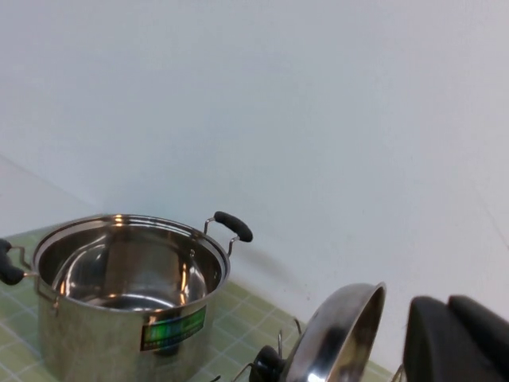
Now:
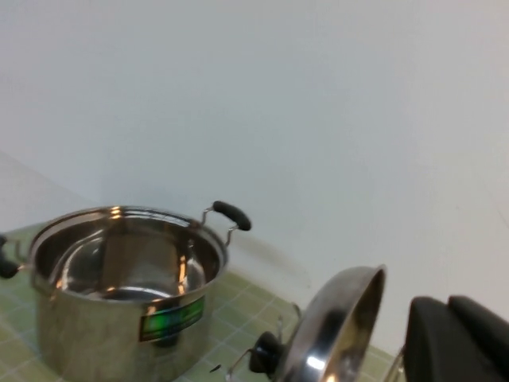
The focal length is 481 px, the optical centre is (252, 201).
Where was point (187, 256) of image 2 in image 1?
[188, 265]
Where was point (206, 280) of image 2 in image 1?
[207, 290]
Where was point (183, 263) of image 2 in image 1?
[184, 271]
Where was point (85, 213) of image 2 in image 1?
[88, 221]
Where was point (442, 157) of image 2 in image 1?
[444, 176]
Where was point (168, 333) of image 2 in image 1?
[168, 343]
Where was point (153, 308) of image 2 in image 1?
[154, 318]
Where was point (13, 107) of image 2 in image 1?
[19, 110]
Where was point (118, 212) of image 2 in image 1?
[121, 221]
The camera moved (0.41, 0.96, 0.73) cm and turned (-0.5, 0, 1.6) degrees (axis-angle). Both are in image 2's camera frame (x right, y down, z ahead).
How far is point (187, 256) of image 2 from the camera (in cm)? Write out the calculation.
In image 1: (188, 265)
Lens distortion: small
With the camera's turn undone = (188, 265) rotated by (0.5, 0, -1.6) degrees = (190, 262)
Disparity in y = 262 - 256 = 6 px, too small to triangulate
Depth by eye ≈ 66.4 cm
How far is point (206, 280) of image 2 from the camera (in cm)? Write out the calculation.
In image 1: (207, 290)
Lens distortion: small
With the camera's turn undone = (207, 290) rotated by (0.5, 0, -1.6) degrees = (210, 287)
Disparity in y = 287 - 280 = 7 px, too small to triangulate
Depth by eye ≈ 63.0 cm
